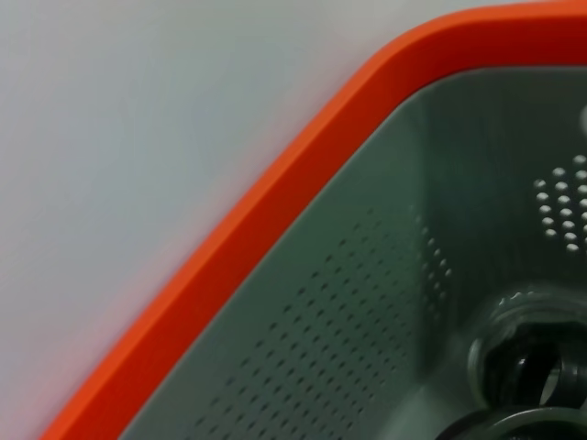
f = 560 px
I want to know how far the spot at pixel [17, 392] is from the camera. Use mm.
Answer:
192
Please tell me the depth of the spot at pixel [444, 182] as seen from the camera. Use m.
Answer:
0.282
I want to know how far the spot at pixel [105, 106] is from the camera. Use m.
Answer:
0.183
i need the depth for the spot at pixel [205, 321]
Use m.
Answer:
0.220
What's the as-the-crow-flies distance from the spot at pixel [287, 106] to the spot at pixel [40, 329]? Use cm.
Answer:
12.6
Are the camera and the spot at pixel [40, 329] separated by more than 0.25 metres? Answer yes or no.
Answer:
No
